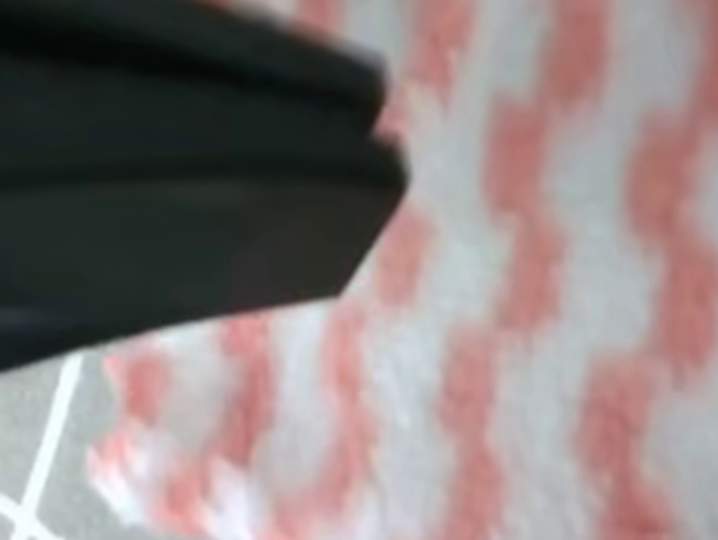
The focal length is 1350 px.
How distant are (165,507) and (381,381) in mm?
37

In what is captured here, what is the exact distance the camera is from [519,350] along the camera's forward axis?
137 millimetres

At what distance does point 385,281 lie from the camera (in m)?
0.14

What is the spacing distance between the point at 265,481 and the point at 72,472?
1.33 inches

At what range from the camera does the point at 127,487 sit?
17.0cm

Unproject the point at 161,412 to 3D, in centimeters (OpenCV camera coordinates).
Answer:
(-2.4, 1.7, 16.5)

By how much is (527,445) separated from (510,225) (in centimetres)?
2.2

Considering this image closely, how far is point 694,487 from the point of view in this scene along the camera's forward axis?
13.0 cm

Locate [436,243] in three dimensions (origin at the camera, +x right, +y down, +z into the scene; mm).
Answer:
(8, -3, 141)

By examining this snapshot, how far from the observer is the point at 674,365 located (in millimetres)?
129

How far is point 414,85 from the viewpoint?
0.460ft

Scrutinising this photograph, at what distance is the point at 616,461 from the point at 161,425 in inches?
2.31

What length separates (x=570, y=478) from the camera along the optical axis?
0.444ft

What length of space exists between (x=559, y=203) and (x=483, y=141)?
1.0 cm

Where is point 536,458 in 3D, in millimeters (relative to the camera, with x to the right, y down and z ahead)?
(18, 19, 137)

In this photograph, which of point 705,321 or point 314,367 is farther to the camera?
point 314,367

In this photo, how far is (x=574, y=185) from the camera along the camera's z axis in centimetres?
13.2

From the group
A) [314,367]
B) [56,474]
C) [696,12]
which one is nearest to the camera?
[696,12]

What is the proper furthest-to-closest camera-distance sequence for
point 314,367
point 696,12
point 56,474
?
point 56,474 → point 314,367 → point 696,12

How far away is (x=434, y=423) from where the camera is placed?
143 mm

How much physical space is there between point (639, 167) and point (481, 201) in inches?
0.67

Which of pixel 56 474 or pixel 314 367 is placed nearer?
pixel 314 367

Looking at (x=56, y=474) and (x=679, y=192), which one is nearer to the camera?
(x=679, y=192)
